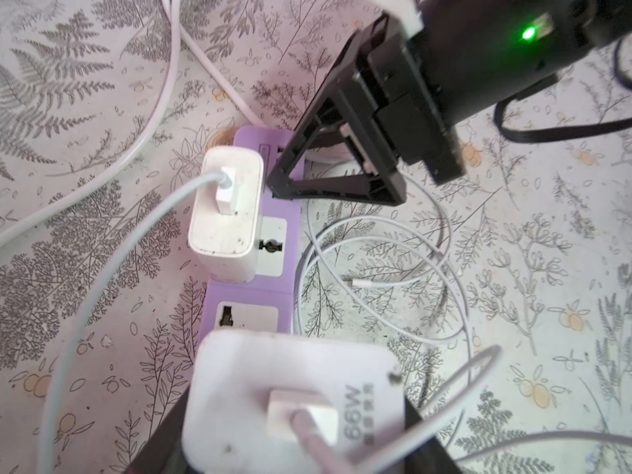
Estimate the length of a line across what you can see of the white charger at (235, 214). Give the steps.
Real size: about 2.7 cm
Edges: (192, 210), (260, 217)
Size in pixels = sqrt((260 - 192)^2 + (217 - 210)^2) = 68 px
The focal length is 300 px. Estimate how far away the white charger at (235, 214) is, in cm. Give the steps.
Distance from the camera = focal length * real size / size in pixels = 300 * 2.7 / 68 = 11.9 cm
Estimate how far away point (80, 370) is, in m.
0.17
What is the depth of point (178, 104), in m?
0.24
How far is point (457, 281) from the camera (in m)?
0.21
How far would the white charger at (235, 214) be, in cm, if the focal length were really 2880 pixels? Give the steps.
Distance from the camera = focal length * real size / size in pixels = 2880 * 2.7 / 68 = 114.4 cm
